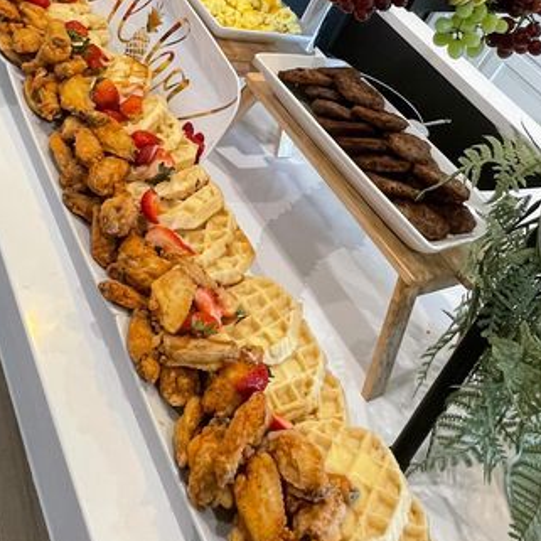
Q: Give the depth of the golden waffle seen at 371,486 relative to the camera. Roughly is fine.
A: 101 cm.
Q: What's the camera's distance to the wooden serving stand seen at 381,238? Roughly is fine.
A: 126 cm.
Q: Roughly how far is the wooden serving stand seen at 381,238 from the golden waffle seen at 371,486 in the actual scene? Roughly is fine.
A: 35 cm.
